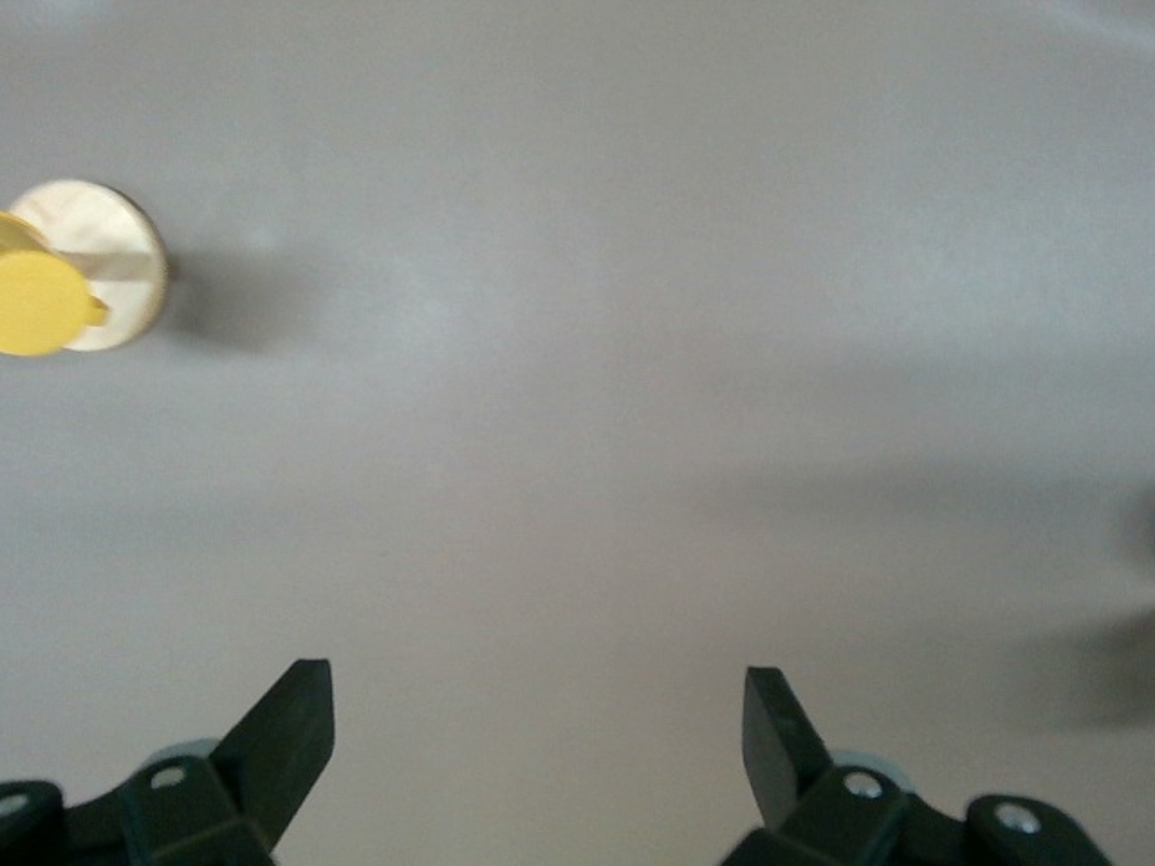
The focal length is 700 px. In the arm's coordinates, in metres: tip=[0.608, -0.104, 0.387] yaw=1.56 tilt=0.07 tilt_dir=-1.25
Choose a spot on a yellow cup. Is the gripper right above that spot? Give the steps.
Yellow cup: at (46, 302)
Going straight down, the gripper lands at: (602, 464)
Offset right in the picture ≈ -0.324 m
Offset up in the picture ≈ 0.124 m
Picture right, in the arm's axes = (cos(yaw), sin(yaw)) = (cos(1.56), sin(1.56)) = (0.011, 1.000)
Picture up, in the arm's axes = (-sin(yaw), cos(yaw)) = (-1.000, 0.011)
Move = offset right × picture right + offset up × picture up = -0.324 × (0.011, 1.000) + 0.124 × (-1.000, 0.011) = (-0.128, -0.323) m
Target = tip + move = (0.608, -0.104) + (-0.128, -0.323) = (0.480, -0.427) m
Distance to move = √((-0.128)² + (-0.323)²) = 0.347 m
Lined up (within 0.02 m)? 0.347 ≥ 0.02, so no
